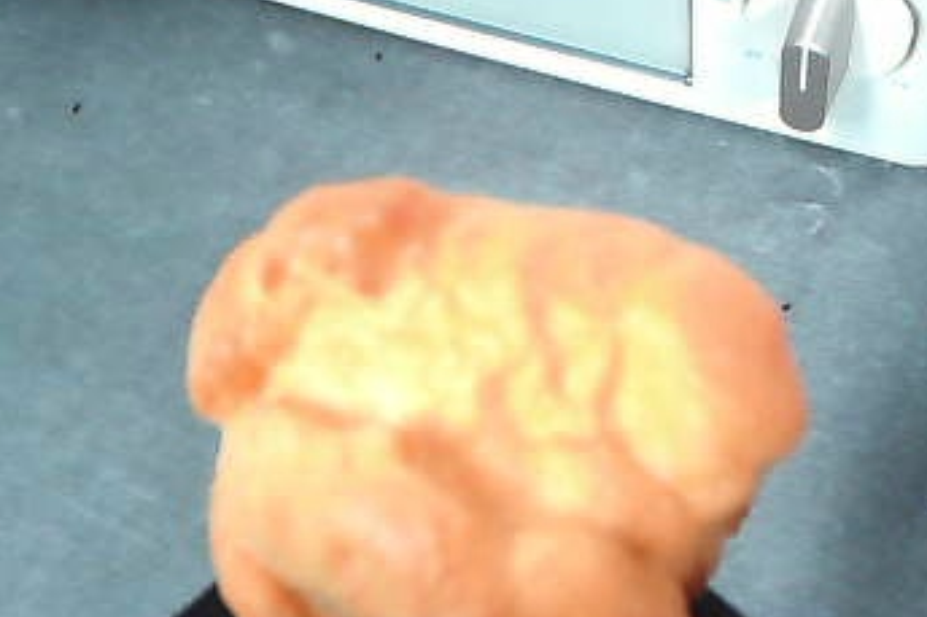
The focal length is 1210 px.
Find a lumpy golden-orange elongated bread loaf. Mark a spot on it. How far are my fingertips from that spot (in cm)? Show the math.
Where the fingertips would meet: at (459, 568), depth: about 12.3 cm
Lumpy golden-orange elongated bread loaf: at (510, 416), depth: about 9.1 cm
Forward = object depth - fingertip depth = 9.1 - 12.3 = -3.2 cm
Right of the fingertips: about 0.4 cm
Down from the fingertips: about -1.9 cm
Straight-line distance = sqrt(forward^2 + right^2 + down^2) = sqrt((-3.2)^2 + 0.4^2 + (-1.9)^2) = 3.7 cm
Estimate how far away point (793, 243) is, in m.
0.33
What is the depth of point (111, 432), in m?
0.34
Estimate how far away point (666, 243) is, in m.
0.10
